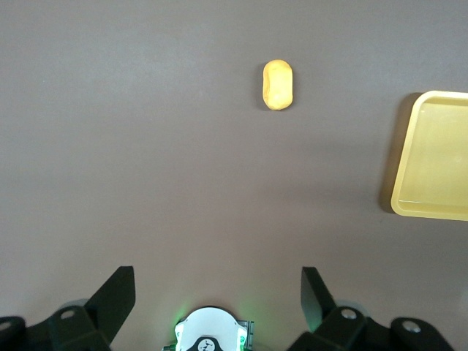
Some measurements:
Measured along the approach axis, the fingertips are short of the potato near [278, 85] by 14.7 in.
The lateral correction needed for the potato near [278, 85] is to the right.
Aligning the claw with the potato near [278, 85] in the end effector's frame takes 3.4 in right and 7.9 in up.
